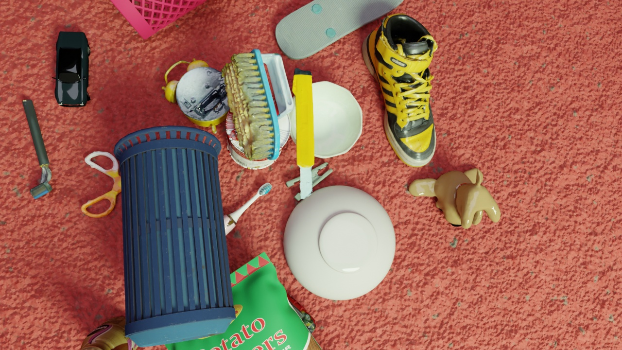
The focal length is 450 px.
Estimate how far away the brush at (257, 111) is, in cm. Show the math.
Edge pixels: (247, 52), (275, 159)
Real size across the line of sight ~ 14.0 cm
Size in pixels = sqrt((275 - 247)**2 + (159 - 52)**2) = 111 px
Distance from the camera = focal length * real size / size in pixels = 450 * 14.0 / 111 = 56.8 cm
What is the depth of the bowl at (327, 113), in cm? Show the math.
Edge pixels: (325, 81), (325, 158)
Real size across the line of sight ~ 12.0 cm
Size in pixels = 158 - 81 = 77 px
Distance from the camera = focal length * real size / size in pixels = 450 * 12.0 / 77 = 70.1 cm
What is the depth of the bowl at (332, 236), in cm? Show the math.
Edge pixels: (339, 185), (339, 300)
Real size across the line of sight ~ 17.2 cm
Size in pixels = 300 - 185 = 115 px
Distance from the camera = focal length * real size / size in pixels = 450 * 17.2 / 115 = 67.3 cm
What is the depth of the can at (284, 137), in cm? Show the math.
Edge pixels: (225, 130), (290, 130)
Real size across the line of sight ~ 9.3 cm
Size in pixels = 290 - 225 = 65 px
Distance from the camera = focal length * real size / size in pixels = 450 * 9.3 / 65 = 64.4 cm
